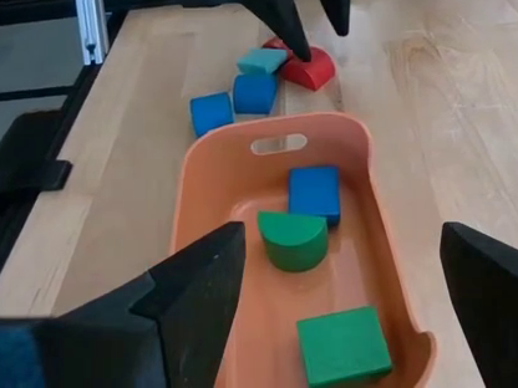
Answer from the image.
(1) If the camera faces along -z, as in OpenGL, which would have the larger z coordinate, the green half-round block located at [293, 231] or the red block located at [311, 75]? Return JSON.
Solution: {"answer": "the green half-round block"}
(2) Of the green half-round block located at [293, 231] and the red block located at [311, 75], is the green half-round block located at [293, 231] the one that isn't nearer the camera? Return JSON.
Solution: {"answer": "no"}
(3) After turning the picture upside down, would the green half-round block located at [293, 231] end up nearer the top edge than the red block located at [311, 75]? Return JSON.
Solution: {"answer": "yes"}
